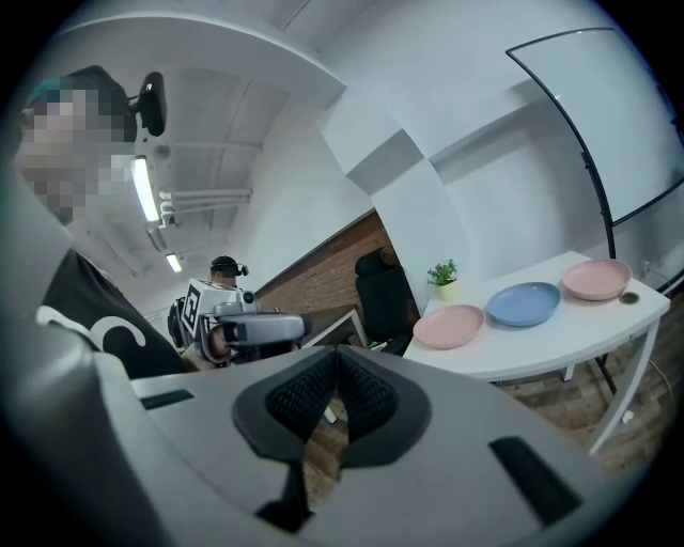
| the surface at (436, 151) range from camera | 0.68 meters |
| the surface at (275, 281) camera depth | 2.52 meters |
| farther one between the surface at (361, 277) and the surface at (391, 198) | the surface at (361, 277) |
